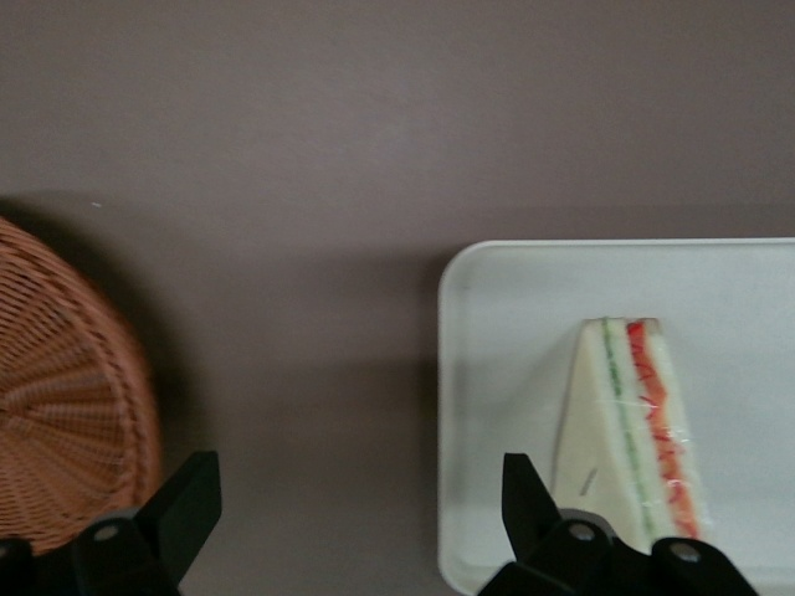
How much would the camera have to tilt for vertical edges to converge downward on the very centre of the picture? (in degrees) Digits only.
12
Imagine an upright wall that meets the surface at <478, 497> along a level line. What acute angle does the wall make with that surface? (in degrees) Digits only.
89
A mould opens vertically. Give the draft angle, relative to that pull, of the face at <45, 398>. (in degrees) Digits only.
89
